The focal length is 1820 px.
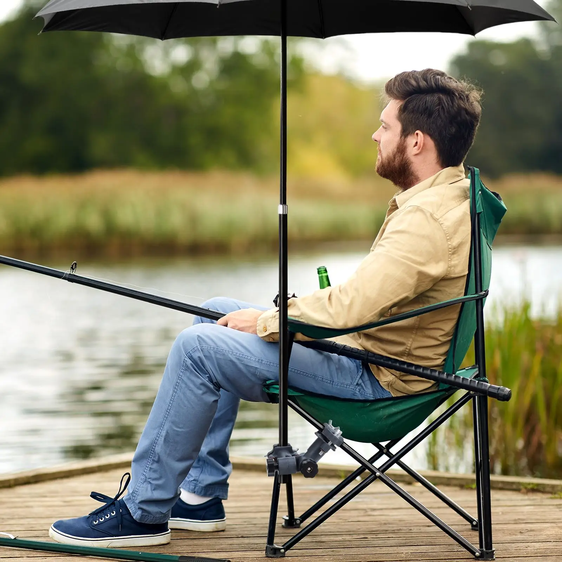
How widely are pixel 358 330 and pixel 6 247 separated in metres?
35.3

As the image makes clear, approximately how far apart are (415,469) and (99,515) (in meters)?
3.50

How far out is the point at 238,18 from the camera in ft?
17.6

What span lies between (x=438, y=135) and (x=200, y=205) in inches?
1449

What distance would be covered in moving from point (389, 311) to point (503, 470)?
3.42m

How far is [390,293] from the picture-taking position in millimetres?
3912

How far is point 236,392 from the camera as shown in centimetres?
424

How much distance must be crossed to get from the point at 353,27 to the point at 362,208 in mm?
42462

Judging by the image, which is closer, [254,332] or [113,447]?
[254,332]

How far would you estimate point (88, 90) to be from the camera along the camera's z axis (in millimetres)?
58500

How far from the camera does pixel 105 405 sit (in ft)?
38.1

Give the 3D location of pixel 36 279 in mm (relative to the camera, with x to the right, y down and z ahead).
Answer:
(-4261, -21, 31734)

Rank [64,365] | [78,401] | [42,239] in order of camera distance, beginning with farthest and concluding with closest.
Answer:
[42,239] > [64,365] > [78,401]

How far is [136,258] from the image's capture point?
37.8 meters

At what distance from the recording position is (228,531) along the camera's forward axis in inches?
187

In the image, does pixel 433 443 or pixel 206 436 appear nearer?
pixel 206 436

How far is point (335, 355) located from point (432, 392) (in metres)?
0.29

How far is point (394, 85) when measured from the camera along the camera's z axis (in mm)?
4387

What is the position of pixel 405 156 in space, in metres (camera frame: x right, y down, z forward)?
(0.30, -0.30, 4.37)

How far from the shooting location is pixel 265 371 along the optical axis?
163 inches

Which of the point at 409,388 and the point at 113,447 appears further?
the point at 113,447

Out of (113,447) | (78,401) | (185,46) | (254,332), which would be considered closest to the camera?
(254,332)

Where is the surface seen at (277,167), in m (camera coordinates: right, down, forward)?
(-0.13, -3.92, 62.91)
